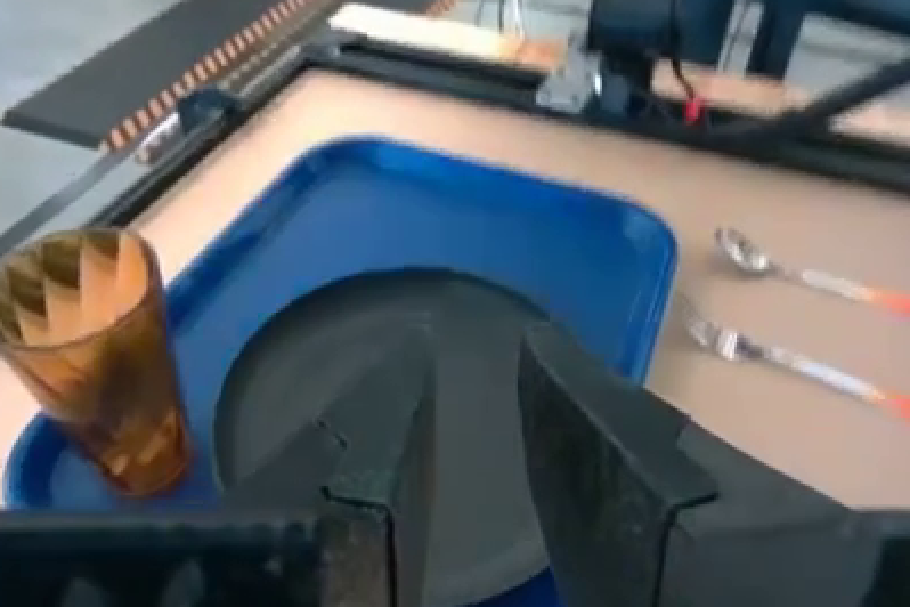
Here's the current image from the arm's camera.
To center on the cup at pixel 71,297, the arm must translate left.
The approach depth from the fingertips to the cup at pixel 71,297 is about 28.1 centimetres.
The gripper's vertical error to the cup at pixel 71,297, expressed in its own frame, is 12.3 centimetres down.
